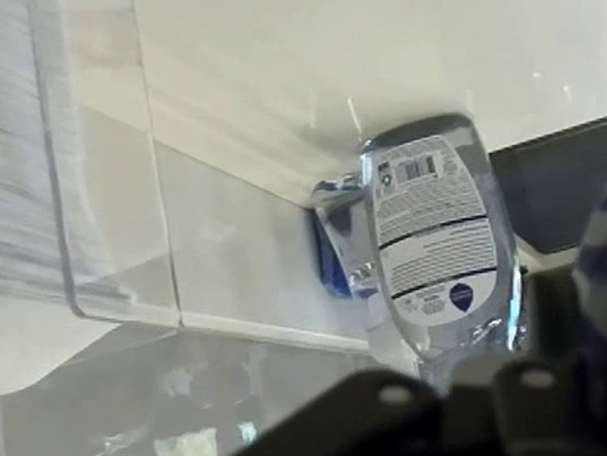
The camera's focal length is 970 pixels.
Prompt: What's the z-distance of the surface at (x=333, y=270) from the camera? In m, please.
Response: About 0.747 meters.

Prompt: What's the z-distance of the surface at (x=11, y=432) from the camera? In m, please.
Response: About 0.410 meters.

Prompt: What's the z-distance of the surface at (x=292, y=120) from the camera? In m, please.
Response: About 0.579 meters.

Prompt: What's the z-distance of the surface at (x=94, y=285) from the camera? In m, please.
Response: About 0.281 meters.

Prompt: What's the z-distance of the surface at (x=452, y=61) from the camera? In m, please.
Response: About 0.534 meters.

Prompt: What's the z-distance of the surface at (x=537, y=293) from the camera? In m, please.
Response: About 0.154 meters.

